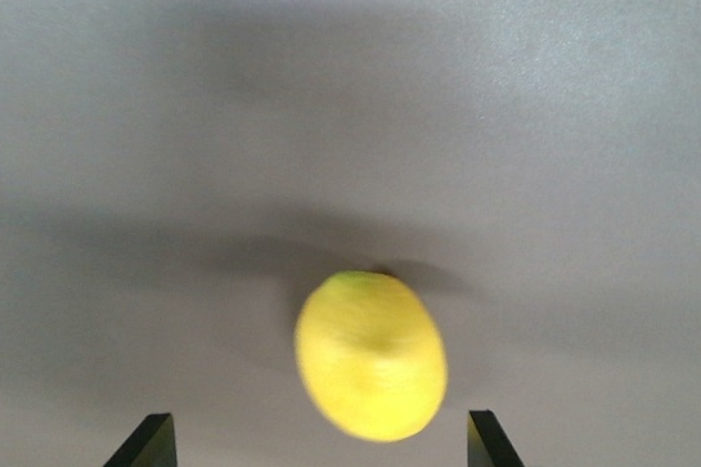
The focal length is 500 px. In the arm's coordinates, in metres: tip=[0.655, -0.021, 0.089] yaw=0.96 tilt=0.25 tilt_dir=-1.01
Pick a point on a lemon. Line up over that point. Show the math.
Lemon: pixel (372, 355)
Where the gripper would land: (334, 365)
Gap right in the image ≈ 0.014 m
Gap up in the image ≈ 0.006 m
Image right, in the arm's axes = (cos(yaw), sin(yaw)) = (cos(0.96), sin(0.96)) = (0.574, 0.819)
Image up, in the arm's axes = (-sin(yaw), cos(yaw)) = (-0.819, 0.574)
Move = gap right × image right + gap up × image up = 0.014 × (0.574, 0.819) + 0.006 × (-0.819, 0.574) = (0.003, 0.015) m
Target = tip + move = (0.655, -0.021) + (0.003, 0.015) = (0.658, -0.006) m
Length of the move = √(0.003² + 0.015²) = 0.015 m
Already lined up (within 0.02 m)? 0.015 < 0.02, so yes
